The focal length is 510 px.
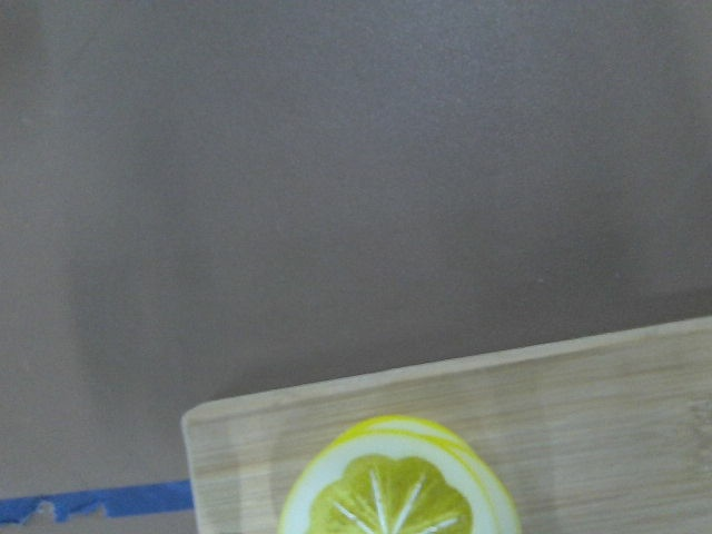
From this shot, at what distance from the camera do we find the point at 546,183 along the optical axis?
17.1 centimetres

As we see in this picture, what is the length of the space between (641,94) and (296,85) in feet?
0.38

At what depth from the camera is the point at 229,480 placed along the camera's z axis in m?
0.16

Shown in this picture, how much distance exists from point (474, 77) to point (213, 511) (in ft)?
0.54

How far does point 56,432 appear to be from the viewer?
0.599ft

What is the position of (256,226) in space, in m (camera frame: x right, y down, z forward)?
(-0.035, -0.014, 0.179)

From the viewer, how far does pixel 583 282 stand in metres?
0.17

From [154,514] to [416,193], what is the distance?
0.467ft

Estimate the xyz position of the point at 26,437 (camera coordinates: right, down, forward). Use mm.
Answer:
(-119, 62, 183)

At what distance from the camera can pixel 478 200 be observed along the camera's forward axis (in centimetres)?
17.2

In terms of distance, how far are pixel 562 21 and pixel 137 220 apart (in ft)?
0.53

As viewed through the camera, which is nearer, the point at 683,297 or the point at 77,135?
the point at 683,297

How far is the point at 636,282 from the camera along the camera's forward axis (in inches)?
6.53

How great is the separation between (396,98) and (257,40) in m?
0.05

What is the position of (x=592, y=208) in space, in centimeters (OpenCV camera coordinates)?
(7.7, -1.9, 16.9)

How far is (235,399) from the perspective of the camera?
167mm

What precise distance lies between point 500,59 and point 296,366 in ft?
0.41

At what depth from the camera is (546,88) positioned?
17.2cm

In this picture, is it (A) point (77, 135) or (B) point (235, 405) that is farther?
(A) point (77, 135)

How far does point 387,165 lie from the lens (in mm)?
176

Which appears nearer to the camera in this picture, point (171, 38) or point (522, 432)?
point (522, 432)
